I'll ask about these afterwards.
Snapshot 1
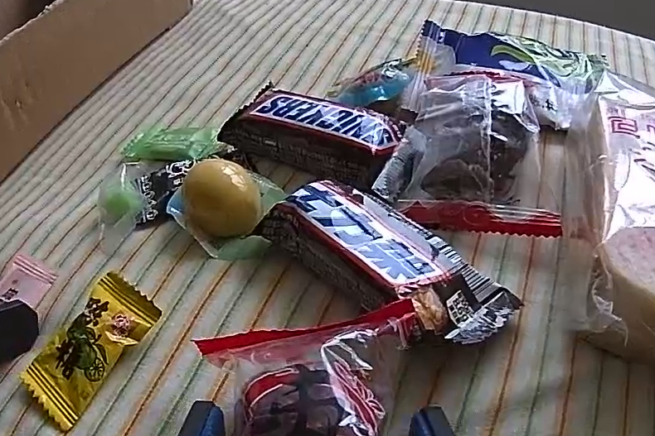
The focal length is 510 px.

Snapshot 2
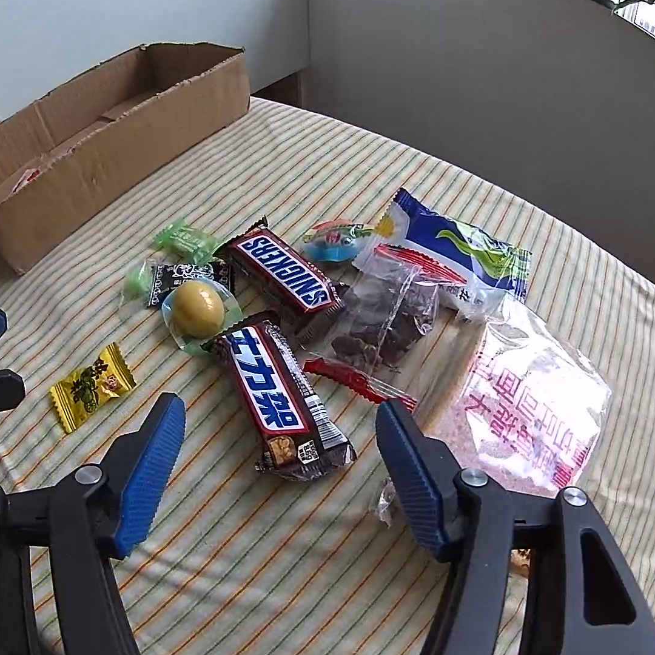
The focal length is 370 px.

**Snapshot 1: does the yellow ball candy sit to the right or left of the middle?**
left

